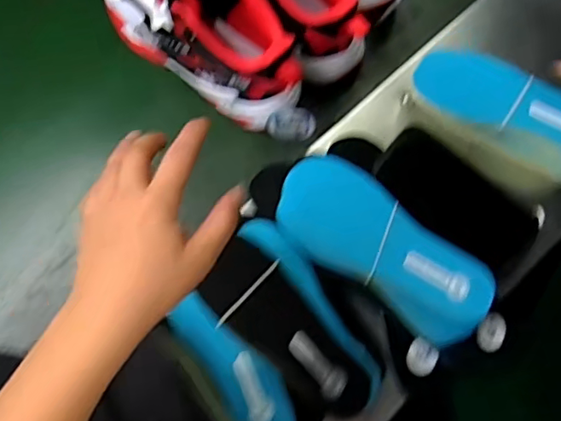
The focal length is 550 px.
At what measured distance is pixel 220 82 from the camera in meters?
0.547

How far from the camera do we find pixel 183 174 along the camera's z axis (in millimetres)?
319

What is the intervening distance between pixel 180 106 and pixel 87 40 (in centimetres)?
12.9

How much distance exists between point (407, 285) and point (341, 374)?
97 mm

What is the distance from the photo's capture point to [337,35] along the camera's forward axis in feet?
1.759

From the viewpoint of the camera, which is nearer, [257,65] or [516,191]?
[257,65]

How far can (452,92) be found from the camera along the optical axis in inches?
20.77

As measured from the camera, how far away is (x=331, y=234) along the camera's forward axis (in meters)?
0.517

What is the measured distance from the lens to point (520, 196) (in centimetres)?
59.1

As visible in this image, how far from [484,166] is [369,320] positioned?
0.212 metres

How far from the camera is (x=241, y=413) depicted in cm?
48.9

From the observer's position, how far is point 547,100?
1.721ft

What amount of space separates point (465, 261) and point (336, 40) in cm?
24.3

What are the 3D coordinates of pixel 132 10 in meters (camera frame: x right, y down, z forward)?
(-0.158, -0.214, 0.569)

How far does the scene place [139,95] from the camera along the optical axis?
0.621 m

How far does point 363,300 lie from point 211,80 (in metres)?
0.265

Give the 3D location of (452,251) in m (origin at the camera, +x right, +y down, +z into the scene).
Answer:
(0.152, 0.034, 0.498)

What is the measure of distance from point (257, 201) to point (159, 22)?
202 mm

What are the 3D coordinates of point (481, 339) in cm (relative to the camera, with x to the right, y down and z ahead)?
(18.5, 11.7, 52.4)
